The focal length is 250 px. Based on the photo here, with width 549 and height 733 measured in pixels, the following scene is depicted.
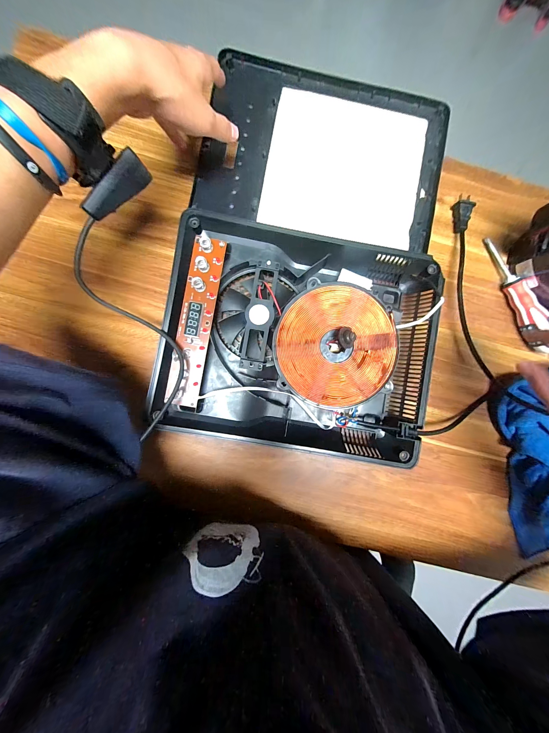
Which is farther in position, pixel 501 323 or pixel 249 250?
pixel 501 323

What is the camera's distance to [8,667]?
15.6 centimetres

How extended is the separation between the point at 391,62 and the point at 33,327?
2472 millimetres

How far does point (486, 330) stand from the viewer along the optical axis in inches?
14.83

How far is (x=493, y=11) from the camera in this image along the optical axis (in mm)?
1318

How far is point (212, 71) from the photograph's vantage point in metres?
0.265

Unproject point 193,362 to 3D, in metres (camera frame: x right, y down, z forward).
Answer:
(-0.099, -0.005, 0.307)

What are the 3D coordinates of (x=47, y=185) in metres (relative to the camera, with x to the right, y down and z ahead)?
(-0.175, -0.140, 0.194)

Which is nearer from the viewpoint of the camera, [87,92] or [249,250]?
[87,92]

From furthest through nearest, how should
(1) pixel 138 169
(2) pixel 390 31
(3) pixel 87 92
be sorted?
(2) pixel 390 31
(1) pixel 138 169
(3) pixel 87 92

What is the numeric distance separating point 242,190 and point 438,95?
219.5 cm

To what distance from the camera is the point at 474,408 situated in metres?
0.372

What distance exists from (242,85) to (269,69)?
0.141 feet

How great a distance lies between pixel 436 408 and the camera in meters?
0.373

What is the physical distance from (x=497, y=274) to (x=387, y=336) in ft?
0.755

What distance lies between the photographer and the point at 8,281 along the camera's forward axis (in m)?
0.329

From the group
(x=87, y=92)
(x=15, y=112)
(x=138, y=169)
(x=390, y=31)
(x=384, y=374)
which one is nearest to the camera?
(x=15, y=112)

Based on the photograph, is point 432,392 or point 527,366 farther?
point 432,392

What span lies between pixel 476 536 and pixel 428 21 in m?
2.477

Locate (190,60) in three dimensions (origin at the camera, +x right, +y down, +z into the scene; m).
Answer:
(-0.077, -0.282, 0.231)

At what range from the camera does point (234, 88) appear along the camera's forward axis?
36.8 cm

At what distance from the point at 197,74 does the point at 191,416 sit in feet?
1.155

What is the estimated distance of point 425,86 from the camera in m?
1.590
